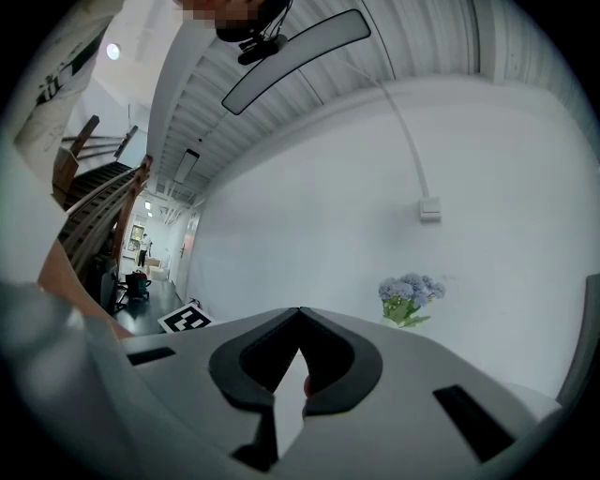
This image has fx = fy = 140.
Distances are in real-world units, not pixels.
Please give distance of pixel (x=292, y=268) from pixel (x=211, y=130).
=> Pixel (x=292, y=268) and pixel (x=211, y=130) are 204 cm apart.
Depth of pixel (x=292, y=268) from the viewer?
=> From where the picture was taken, pixel (x=292, y=268) is about 80 cm away.
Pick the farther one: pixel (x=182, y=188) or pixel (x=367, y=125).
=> Between pixel (x=182, y=188) and pixel (x=367, y=125), the more distant from the lens is pixel (x=182, y=188).
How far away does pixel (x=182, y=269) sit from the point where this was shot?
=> The depth at pixel (x=182, y=269) is 220 cm.
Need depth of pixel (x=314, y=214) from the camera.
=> Pixel (x=314, y=214) appears at a camera distance of 80 cm.
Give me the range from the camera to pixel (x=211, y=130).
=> From the lens, pixel (x=211, y=130) is about 141 cm away.
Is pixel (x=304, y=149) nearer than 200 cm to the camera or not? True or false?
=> true
